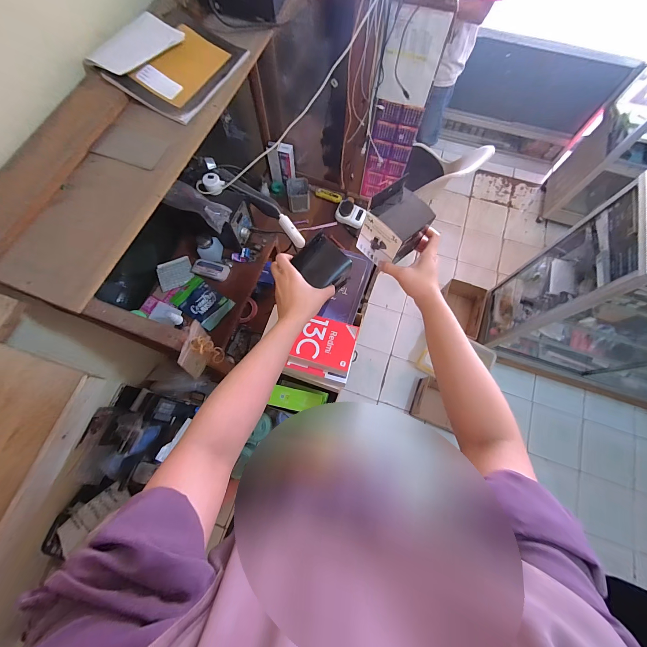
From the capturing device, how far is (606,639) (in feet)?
0.59

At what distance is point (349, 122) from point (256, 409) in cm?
98.5

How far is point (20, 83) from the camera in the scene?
51.7 centimetres

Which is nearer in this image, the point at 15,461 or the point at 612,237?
the point at 15,461

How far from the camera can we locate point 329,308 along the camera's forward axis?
2.219 ft

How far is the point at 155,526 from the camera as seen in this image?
0.729ft

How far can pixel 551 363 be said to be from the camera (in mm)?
1990

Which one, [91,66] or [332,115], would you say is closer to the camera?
[91,66]

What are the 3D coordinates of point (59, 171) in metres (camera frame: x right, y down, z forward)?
(-0.424, -0.243, 0.467)

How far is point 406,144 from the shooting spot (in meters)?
1.03

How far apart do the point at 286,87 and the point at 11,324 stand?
134.6cm

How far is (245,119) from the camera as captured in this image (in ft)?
3.63

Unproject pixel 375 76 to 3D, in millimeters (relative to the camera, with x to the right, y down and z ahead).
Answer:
(145, -692, 818)

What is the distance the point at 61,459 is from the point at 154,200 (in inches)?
15.11

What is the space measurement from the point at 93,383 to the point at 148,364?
0.73m

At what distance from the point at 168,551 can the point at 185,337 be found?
0.855ft

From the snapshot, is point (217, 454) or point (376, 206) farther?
point (376, 206)

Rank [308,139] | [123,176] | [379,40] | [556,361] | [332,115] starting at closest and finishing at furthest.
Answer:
[123,176] → [379,40] → [332,115] → [308,139] → [556,361]

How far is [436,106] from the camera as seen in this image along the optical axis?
1982mm

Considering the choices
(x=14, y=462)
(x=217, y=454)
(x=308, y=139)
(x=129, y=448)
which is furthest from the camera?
(x=308, y=139)

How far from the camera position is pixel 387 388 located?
6.672ft

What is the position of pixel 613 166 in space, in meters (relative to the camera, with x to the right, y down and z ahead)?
(1.936, -1.047, 1.950)

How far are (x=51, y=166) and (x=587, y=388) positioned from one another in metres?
2.84
